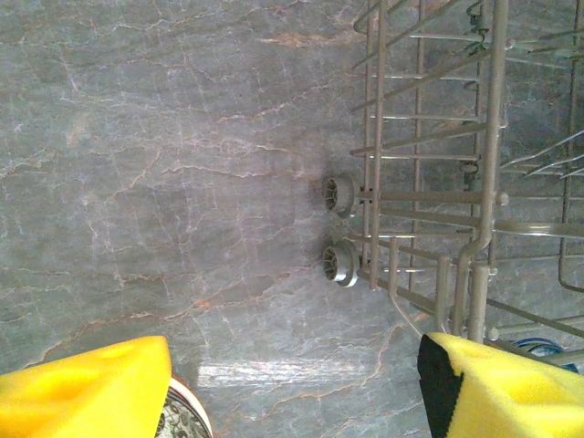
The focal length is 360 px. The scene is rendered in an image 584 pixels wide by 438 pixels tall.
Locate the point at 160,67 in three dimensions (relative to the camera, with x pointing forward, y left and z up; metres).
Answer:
(0.245, 0.088, 0.105)

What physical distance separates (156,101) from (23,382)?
21.5 centimetres

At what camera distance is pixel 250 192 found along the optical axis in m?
0.270

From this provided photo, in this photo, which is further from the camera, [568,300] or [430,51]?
[568,300]

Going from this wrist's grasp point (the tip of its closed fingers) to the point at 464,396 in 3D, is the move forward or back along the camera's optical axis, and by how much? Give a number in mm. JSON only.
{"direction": "back", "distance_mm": 24}

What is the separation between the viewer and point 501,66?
135mm

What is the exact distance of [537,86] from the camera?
1.155 feet

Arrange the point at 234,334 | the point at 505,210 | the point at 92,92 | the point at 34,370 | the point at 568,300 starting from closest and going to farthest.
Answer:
the point at 34,370 < the point at 92,92 < the point at 234,334 < the point at 505,210 < the point at 568,300

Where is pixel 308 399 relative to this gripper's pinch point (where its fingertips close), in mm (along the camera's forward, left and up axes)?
(202, -16, -114)

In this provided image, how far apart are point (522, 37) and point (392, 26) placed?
0.145 m

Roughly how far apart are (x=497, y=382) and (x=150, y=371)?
0.074 meters

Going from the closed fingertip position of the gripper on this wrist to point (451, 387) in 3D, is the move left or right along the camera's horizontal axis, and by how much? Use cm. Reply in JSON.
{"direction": "right", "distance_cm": 3.3}

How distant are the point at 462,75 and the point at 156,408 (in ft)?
1.147

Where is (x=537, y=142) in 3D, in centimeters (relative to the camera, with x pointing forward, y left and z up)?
(35.7, -25.1, 7.7)

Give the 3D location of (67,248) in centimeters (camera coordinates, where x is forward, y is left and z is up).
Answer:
(23.5, 14.5, -1.9)

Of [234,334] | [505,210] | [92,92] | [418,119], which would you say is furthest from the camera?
[505,210]

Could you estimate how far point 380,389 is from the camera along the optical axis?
1.040 ft

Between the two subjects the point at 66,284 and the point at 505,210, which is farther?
the point at 505,210

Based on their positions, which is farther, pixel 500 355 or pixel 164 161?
pixel 164 161

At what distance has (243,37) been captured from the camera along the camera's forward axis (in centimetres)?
26.1

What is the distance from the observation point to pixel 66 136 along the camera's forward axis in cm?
23.0

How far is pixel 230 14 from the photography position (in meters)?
0.258

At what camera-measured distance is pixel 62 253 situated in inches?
9.20

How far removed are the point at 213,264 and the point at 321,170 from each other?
111 mm

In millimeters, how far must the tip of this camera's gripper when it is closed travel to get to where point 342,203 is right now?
178

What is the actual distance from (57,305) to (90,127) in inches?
4.70

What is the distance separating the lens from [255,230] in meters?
0.273
